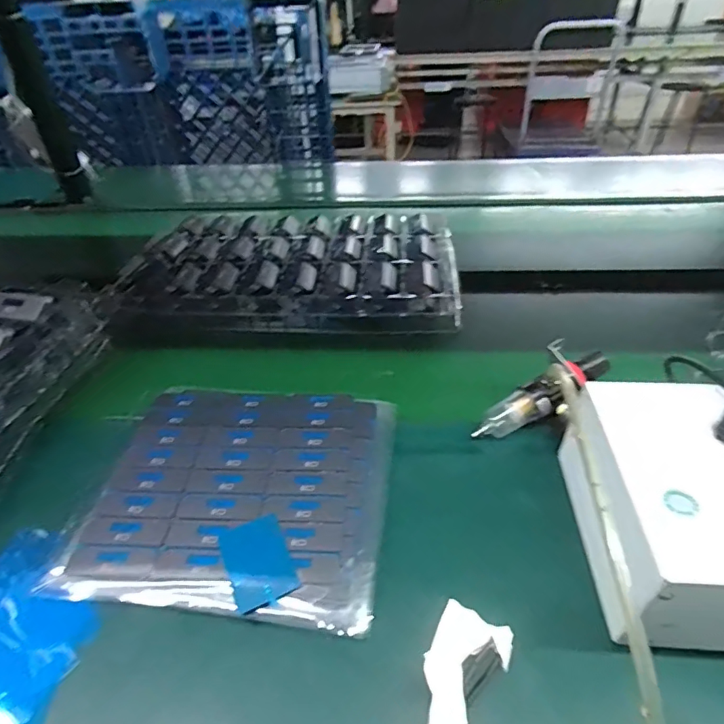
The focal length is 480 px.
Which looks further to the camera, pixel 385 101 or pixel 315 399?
pixel 385 101

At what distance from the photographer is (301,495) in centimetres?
42.9

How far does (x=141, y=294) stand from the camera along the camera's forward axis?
70.7 centimetres

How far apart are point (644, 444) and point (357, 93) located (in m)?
2.530

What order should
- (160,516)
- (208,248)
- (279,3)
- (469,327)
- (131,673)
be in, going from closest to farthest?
(131,673), (160,516), (469,327), (208,248), (279,3)

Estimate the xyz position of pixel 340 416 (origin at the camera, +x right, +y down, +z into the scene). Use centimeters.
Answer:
(-2.2, 5.7, 49.8)

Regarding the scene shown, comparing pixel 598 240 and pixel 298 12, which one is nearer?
pixel 598 240

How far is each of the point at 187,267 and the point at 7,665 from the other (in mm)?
519

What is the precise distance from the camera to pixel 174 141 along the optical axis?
4.744ft

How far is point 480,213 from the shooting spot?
94.2 centimetres

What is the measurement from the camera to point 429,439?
0.490 metres

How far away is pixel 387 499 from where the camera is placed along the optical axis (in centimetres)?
43.2

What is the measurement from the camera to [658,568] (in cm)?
28.4

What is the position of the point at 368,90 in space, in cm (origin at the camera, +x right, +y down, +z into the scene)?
(3.3, -141.8, 249.0)

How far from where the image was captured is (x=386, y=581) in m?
0.379

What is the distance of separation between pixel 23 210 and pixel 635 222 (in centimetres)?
137.4

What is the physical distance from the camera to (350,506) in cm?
41.8

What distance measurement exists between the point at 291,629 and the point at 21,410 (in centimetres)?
35.4

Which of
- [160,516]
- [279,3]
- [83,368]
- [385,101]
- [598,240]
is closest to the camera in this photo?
[160,516]

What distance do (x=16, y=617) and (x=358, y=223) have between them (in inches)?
26.76

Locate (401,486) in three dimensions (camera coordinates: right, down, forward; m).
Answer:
(0.036, 0.116, 0.445)

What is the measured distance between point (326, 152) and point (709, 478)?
1.327 metres

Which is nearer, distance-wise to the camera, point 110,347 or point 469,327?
point 110,347
